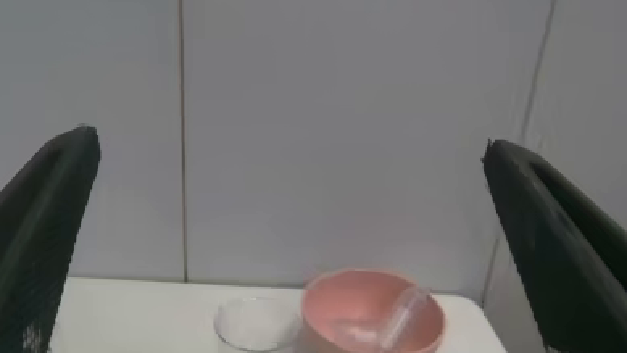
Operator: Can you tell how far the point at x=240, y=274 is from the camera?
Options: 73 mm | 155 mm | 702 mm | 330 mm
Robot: 702 mm
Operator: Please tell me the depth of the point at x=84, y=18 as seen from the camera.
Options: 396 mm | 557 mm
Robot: 557 mm
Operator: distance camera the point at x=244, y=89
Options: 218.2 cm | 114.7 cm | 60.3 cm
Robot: 60.3 cm
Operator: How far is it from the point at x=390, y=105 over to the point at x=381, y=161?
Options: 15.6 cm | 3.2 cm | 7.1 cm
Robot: 7.1 cm
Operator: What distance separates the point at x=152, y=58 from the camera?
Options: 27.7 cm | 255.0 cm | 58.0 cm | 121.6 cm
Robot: 58.0 cm
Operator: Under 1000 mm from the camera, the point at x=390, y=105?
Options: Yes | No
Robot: Yes
